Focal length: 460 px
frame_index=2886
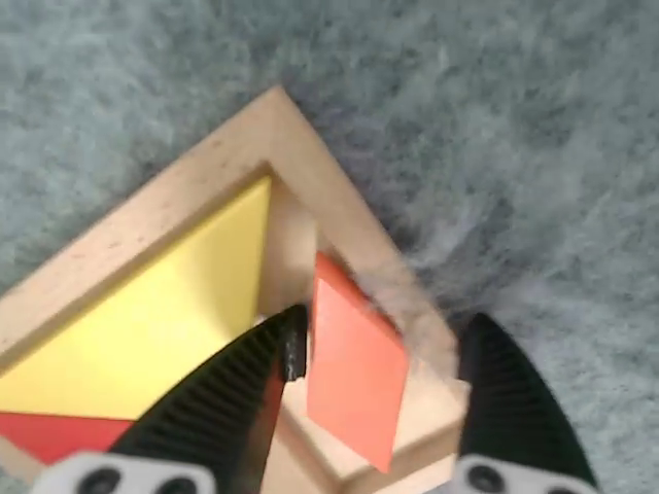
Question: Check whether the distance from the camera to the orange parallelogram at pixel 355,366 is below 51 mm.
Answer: no

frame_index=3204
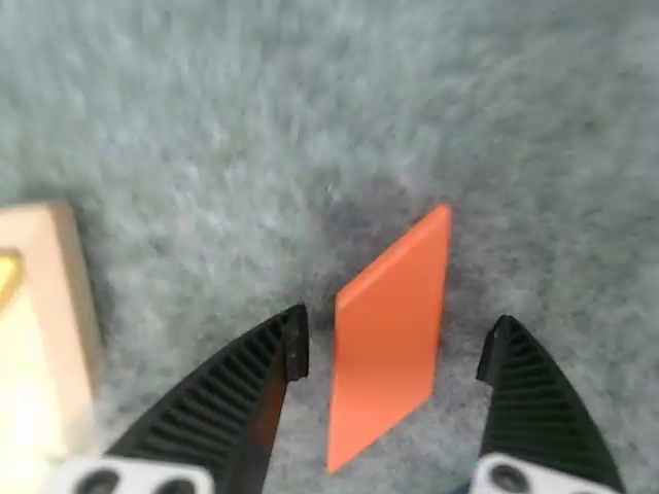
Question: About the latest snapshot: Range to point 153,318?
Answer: From the lens, point 153,318 is about 123 mm away.

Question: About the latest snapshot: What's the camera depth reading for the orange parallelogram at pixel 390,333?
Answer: The camera is separated from the orange parallelogram at pixel 390,333 by 116 mm.

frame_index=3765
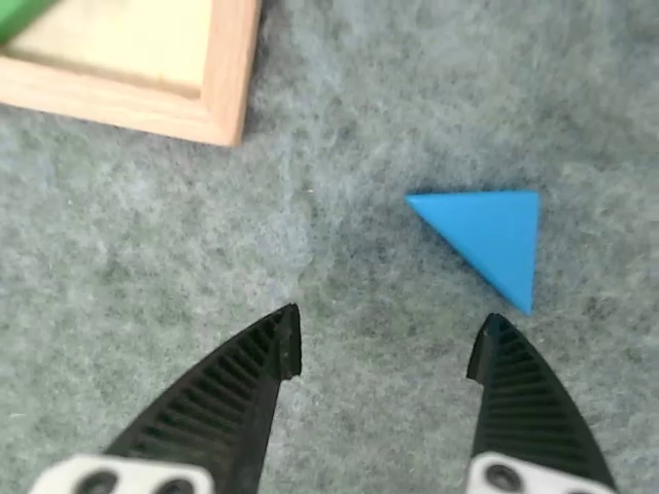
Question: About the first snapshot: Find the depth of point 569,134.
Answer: Along the camera's viewing axis, point 569,134 is 100 mm out.

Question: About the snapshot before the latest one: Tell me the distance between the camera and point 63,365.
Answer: The distance from the camera to point 63,365 comes out to 118 mm.

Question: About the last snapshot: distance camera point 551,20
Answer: The z-distance from the camera to point 551,20 is 117 mm.

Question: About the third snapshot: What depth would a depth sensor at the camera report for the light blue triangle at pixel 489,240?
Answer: Measured from the camera, the light blue triangle at pixel 489,240 is 124 mm away.

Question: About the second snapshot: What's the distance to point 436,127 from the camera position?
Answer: Point 436,127 has a depth from the camera of 115 mm.

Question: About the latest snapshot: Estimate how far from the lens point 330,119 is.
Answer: The distance from the camera to point 330,119 is 121 mm.

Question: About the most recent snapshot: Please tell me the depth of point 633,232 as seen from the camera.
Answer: Point 633,232 lies at roughly 133 mm from the camera.

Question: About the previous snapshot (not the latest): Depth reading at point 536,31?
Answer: The camera is separated from point 536,31 by 112 mm.

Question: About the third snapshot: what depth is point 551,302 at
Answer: The camera is separated from point 551,302 by 138 mm.

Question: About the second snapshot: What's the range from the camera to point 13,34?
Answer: The distance between the lens and point 13,34 is 112 mm.

